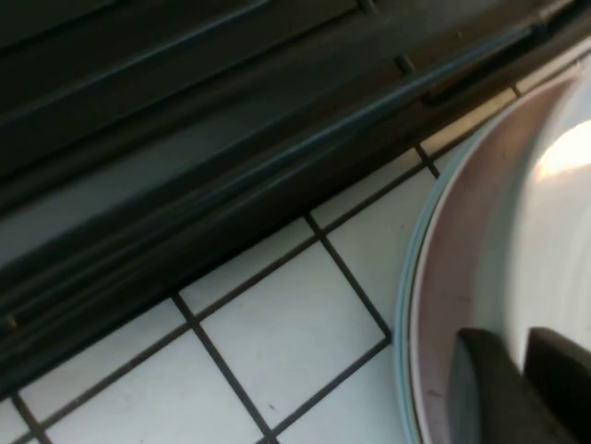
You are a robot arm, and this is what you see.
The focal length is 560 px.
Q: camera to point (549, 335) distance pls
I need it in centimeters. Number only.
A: 11.1
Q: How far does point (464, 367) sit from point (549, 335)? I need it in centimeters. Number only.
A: 2.0
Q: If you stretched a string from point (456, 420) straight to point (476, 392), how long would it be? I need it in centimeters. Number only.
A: 2.2
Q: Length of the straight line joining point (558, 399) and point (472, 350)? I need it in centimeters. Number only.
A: 1.8
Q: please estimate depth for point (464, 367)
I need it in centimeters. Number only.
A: 10.5
